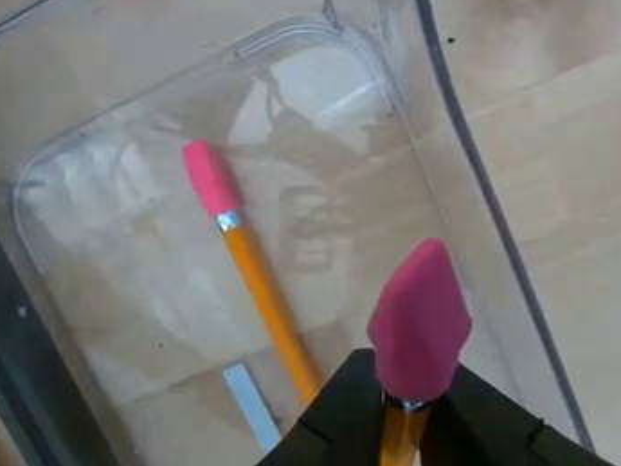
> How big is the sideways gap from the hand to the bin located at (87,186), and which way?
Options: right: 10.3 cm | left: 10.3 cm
left: 10.3 cm
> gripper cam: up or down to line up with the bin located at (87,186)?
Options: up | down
up
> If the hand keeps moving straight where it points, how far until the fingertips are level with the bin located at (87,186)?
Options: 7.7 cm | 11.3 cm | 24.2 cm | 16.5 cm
11.3 cm
